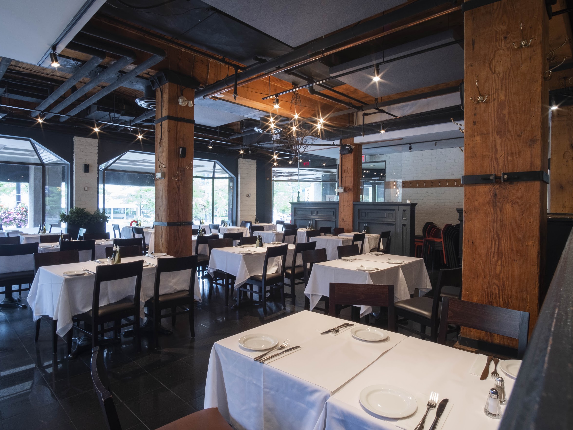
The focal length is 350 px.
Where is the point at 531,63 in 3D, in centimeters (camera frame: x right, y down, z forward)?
(156, -96, 221)

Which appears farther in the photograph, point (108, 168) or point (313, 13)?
point (108, 168)

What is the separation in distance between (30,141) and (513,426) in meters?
11.5

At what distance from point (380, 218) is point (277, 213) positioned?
21.6 ft

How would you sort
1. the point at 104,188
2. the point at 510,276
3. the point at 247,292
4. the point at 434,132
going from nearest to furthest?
1. the point at 510,276
2. the point at 247,292
3. the point at 434,132
4. the point at 104,188

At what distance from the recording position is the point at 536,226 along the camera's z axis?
2193 mm

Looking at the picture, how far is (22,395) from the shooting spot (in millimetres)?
2724

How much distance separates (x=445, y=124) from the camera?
26.4ft

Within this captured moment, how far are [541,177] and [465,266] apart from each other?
29.2 inches

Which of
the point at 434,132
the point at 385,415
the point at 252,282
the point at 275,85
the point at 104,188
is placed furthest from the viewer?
the point at 104,188

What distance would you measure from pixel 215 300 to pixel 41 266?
2.38 metres

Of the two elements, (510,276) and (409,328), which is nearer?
(510,276)

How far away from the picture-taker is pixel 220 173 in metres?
13.7

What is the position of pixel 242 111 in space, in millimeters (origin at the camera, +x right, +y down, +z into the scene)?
(-927, -2189, 7291)

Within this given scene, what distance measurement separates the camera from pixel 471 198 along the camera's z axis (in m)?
2.43

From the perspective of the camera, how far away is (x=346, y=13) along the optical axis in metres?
3.57

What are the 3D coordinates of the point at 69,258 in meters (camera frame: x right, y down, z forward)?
(-2.67, 0.53, 4.22)

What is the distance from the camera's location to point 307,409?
1.41m

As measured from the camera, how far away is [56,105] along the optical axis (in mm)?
7361

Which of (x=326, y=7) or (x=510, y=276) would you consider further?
(x=326, y=7)

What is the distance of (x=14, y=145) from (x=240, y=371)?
1051cm

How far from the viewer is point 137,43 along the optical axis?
4.33 m

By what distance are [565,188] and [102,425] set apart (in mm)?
7792
